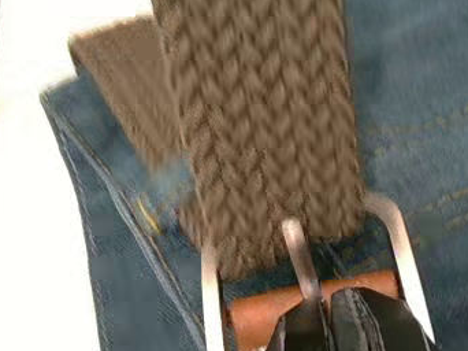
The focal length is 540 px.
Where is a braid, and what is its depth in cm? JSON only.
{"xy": [257, 95], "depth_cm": 9.1}
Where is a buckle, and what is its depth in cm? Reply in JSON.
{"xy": [401, 244], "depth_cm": 9.5}
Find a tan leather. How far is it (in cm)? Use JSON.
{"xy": [263, 317], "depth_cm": 9.4}
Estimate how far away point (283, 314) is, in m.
0.083
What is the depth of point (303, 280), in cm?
9.2
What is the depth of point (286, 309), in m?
0.091
